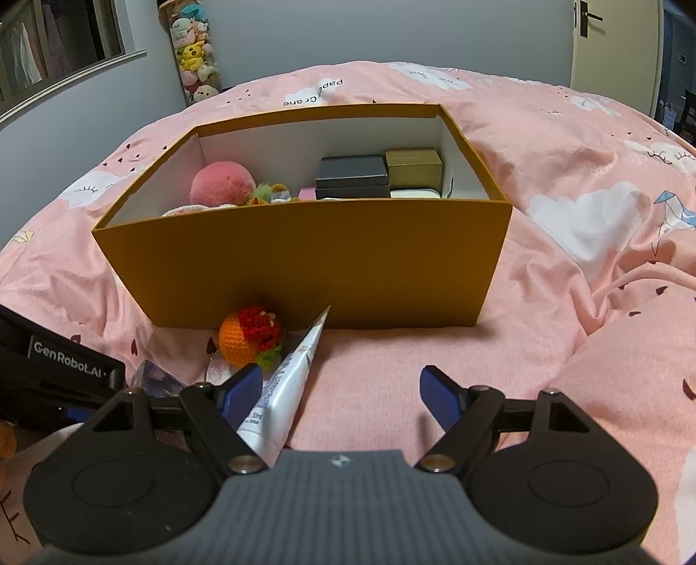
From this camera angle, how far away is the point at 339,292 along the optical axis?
0.222 meters

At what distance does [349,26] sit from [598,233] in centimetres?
199.6

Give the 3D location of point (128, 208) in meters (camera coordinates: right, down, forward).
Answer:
(-0.190, -0.074, 0.236)

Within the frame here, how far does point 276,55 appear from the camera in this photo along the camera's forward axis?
65.50 inches

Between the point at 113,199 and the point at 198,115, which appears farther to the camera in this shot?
the point at 198,115

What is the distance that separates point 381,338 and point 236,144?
286mm

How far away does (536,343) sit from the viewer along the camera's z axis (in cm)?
20.1

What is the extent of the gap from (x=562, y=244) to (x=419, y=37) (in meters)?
1.927

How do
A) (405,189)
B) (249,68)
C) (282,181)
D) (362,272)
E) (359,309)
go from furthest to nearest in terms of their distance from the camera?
(249,68), (282,181), (405,189), (359,309), (362,272)

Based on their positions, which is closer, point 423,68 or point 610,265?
point 610,265

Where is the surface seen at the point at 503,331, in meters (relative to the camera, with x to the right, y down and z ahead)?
(0.117, 0.028, 0.217)

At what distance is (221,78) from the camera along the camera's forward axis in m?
1.792

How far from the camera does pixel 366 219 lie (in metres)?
0.178

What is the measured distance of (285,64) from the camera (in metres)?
1.706

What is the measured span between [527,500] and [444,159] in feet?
1.102

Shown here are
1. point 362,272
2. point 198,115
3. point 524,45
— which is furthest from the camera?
point 524,45

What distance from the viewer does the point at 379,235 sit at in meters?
0.186

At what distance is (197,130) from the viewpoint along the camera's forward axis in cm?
33.4

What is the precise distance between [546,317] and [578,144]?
0.822 feet

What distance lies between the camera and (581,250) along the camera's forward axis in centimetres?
26.4

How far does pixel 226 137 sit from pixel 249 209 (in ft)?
0.760

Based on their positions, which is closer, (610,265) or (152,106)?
(610,265)

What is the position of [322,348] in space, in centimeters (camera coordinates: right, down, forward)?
(-1.5, 3.9, 22.9)
